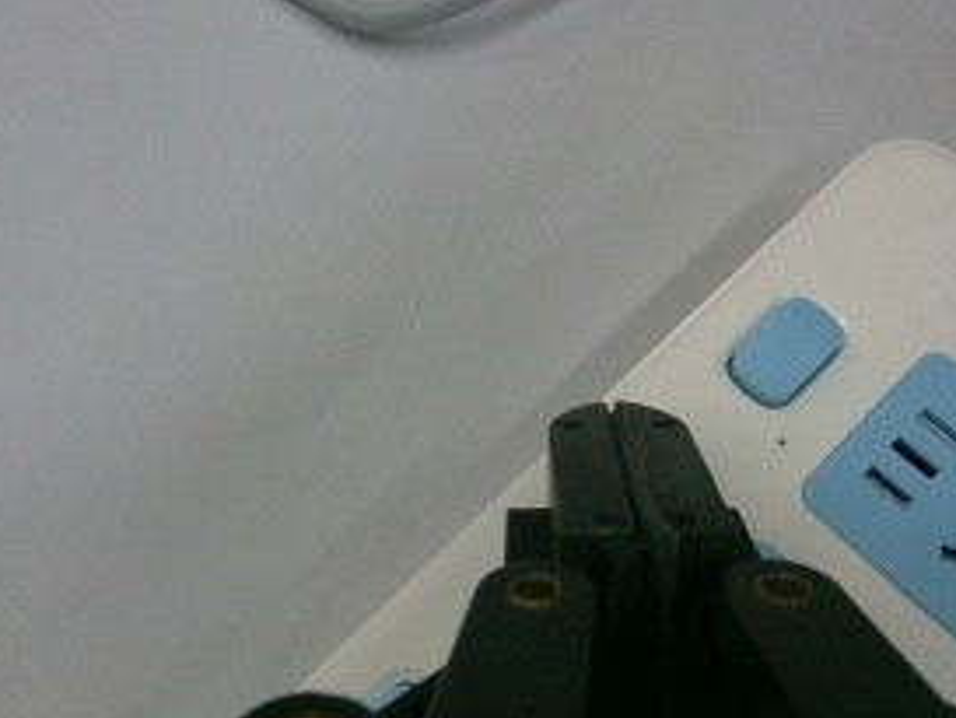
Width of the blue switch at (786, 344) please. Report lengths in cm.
1.3 cm
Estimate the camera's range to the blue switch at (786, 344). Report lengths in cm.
12.1 cm
